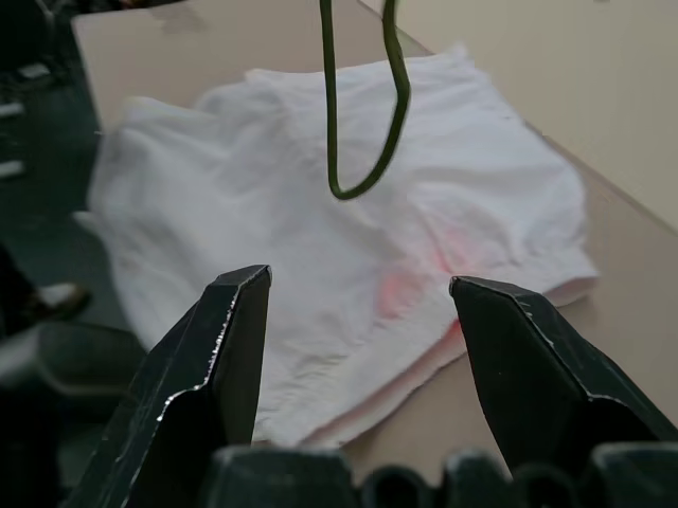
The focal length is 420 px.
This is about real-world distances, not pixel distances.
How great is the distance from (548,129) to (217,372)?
423 millimetres

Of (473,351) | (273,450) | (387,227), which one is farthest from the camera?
(387,227)

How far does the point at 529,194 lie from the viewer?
0.322m

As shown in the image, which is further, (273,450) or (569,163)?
(569,163)

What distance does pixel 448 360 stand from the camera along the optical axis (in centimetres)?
24.4

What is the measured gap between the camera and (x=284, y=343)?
0.244m

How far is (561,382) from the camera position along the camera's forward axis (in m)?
0.061

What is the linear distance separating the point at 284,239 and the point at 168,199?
94 mm

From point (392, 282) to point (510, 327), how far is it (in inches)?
8.05

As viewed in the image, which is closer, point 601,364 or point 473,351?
point 601,364

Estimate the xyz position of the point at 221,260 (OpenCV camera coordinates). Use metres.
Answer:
(-0.073, 0.007, 0.277)

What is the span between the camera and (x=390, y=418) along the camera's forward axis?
0.230m

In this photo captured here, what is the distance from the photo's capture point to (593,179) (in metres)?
0.350

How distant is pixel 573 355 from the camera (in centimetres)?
6.3

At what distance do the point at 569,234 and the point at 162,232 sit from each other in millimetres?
284

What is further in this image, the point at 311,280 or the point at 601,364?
the point at 311,280

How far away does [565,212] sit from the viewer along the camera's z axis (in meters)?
0.303

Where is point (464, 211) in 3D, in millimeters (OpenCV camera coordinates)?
(98, -30, 314)

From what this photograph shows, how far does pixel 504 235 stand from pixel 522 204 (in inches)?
1.42

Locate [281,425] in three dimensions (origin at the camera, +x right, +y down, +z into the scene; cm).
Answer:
(-2.6, 8.9, 21.2)

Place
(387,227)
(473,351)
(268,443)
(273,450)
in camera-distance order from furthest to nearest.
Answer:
1. (387,227)
2. (268,443)
3. (473,351)
4. (273,450)

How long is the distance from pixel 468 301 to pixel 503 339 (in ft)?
0.062

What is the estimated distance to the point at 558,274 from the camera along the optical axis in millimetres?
268
